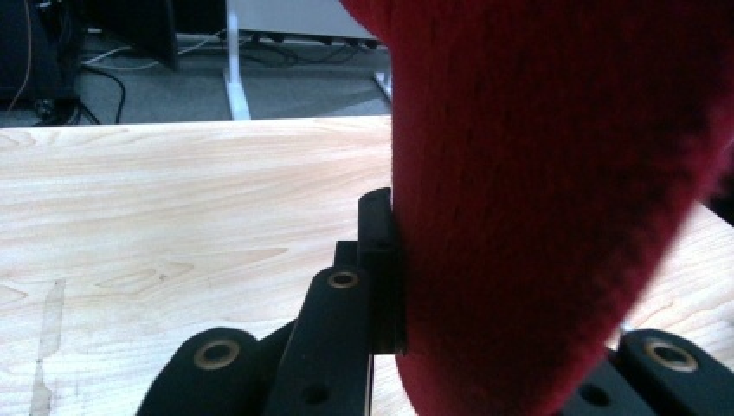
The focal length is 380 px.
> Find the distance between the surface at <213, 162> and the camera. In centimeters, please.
36.9 centimeters
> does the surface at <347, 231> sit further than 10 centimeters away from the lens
yes
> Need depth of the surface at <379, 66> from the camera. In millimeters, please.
2111 millimeters
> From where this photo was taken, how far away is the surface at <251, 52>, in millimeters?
1906 millimeters
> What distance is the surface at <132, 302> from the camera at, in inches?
9.9 inches
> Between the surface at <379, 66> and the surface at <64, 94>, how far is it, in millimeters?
1448 millimeters
